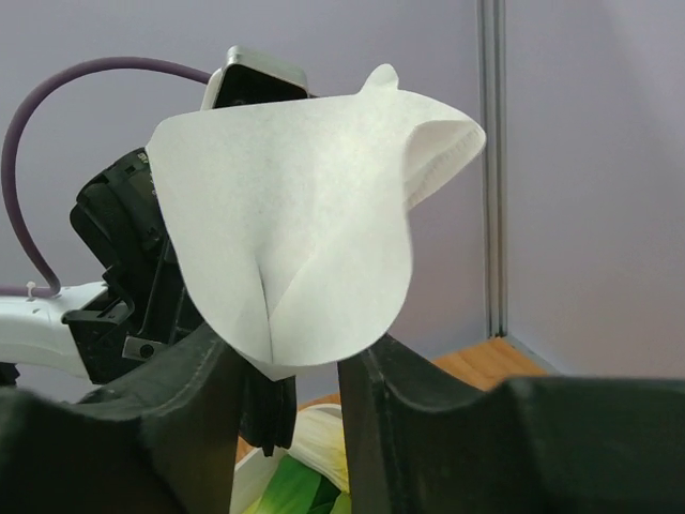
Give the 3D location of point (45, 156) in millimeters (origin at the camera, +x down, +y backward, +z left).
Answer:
(-147, -625, 435)

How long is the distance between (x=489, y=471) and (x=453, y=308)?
961 mm

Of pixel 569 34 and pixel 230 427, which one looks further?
pixel 569 34

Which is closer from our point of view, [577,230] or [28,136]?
[28,136]

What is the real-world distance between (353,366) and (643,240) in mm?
670

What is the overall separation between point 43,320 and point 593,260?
2.402 ft

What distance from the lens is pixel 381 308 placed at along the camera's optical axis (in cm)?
10.1

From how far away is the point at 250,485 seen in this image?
648 millimetres

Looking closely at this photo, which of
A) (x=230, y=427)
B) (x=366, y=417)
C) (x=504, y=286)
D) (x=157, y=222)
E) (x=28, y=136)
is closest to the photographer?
(x=366, y=417)

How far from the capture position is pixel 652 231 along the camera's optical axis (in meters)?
0.63

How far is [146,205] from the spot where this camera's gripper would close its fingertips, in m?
0.15

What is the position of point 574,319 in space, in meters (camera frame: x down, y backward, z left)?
(0.104, -0.808, -0.383)

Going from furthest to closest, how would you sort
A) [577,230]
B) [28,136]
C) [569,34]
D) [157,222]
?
[577,230]
[569,34]
[28,136]
[157,222]

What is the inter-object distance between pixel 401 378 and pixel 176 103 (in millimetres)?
684

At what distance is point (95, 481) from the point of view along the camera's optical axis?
45 mm

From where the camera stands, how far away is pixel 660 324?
0.66 metres

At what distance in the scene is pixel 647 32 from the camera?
57.3cm

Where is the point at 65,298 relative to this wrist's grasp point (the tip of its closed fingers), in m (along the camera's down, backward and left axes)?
(0.014, -0.179, 0.188)

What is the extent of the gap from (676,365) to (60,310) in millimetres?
734

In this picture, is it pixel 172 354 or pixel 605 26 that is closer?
pixel 172 354

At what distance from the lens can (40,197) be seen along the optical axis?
0.64 m

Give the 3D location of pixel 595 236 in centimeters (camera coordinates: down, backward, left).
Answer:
(-3.1, -71.8, -37.1)

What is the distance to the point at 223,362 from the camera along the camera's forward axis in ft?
0.33

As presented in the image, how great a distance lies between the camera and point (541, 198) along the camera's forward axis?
80.6cm

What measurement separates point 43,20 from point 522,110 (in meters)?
0.74

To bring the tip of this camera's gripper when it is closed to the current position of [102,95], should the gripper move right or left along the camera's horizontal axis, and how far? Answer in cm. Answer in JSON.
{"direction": "left", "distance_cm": 32.5}

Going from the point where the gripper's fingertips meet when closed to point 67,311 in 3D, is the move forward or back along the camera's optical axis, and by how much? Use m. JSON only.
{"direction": "forward", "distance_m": 0.162}
